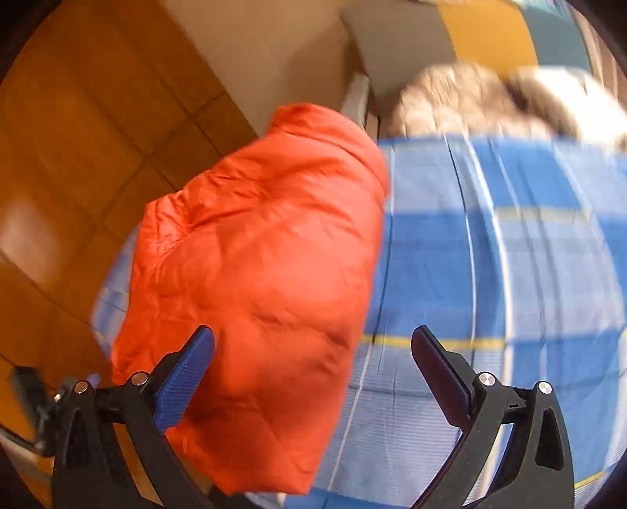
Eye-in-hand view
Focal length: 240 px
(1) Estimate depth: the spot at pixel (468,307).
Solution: Its depth is about 19.9 cm.
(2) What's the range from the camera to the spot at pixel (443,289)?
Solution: Roughly 22.1 cm from the viewpoint.
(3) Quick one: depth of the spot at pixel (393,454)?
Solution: 15.0 cm, roughly.
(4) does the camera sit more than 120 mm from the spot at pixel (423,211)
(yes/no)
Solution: Yes.
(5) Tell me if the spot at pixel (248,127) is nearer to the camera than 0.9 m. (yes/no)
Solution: No.
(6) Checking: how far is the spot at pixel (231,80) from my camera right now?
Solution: 117.1 cm.
